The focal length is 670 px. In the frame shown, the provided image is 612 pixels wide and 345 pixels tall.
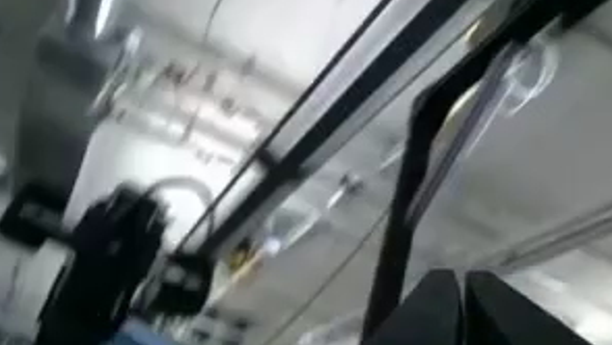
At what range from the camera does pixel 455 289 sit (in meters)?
0.09

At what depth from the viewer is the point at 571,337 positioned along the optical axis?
0.08 metres

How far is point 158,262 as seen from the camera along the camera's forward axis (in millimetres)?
656

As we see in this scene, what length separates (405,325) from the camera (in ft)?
0.27

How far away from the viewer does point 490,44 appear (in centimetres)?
66.3

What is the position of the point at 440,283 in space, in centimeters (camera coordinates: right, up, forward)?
(2.0, -1.6, 9.6)

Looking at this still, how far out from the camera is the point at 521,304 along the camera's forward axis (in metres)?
0.09

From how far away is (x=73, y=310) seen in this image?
0.68m

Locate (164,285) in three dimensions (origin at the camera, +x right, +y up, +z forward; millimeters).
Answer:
(-132, -108, 665)

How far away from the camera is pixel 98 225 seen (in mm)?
645

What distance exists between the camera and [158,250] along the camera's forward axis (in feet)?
2.15
